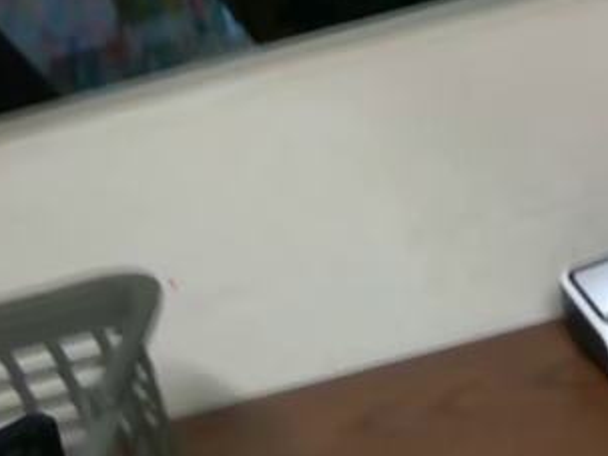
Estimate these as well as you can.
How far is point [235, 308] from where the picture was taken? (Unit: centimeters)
Its depth is about 74.1 centimeters.
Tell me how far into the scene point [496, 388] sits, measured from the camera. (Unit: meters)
Depth: 0.660 meters.
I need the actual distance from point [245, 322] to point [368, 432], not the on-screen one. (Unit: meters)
That's roughly 0.187 meters.
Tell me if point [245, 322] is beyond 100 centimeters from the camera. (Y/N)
N
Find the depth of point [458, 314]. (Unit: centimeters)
The depth is 74.5 centimeters.
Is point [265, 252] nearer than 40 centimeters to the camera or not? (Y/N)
N
